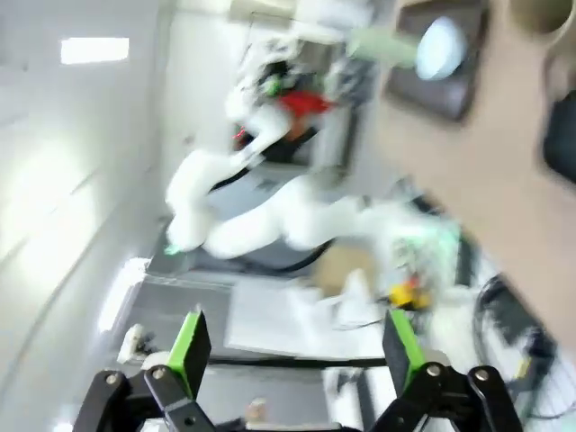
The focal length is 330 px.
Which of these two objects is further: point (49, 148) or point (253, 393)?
point (253, 393)

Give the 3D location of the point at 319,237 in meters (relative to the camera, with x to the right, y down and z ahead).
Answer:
(0.066, 0.034, 0.811)

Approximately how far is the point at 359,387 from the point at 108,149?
8.983 ft

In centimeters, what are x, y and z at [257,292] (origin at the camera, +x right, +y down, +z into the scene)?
(-13.9, 27.7, 129.6)

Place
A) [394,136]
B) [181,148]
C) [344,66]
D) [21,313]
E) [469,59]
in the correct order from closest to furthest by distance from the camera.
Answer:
[469,59] < [394,136] < [21,313] < [344,66] < [181,148]

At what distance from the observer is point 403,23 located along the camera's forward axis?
0.75 metres

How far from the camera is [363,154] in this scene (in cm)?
360.6

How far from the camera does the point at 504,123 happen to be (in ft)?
1.33

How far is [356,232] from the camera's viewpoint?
2.853 ft

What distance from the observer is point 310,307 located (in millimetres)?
1236

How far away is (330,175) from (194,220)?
3.82 metres

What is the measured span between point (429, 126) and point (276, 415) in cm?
275.9

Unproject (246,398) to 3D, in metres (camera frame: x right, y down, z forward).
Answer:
(-0.419, 1.589, 2.662)

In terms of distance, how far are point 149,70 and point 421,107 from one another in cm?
353.2

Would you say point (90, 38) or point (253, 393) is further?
point (253, 393)

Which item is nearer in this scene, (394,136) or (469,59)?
(469,59)

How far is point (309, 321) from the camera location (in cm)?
110.6

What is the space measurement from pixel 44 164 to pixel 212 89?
251.1cm

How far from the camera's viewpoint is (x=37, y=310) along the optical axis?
159.1cm

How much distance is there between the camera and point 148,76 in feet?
10.58

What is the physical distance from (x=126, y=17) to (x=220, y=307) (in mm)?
3289

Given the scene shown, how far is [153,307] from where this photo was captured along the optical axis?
341.1cm

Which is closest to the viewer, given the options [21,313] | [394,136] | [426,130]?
[426,130]
